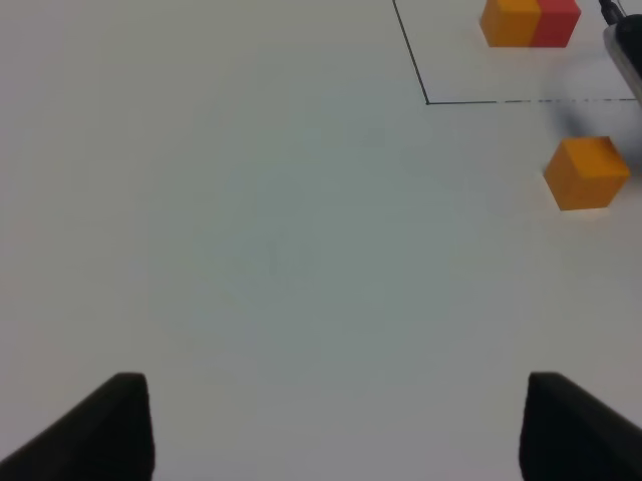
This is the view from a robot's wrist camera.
Question: For a two-finger grasp, how wide is the orange cube?
Answer: 51 mm

Question: How far away does the orange cube sit from the point where this was shot?
Answer: 370 mm

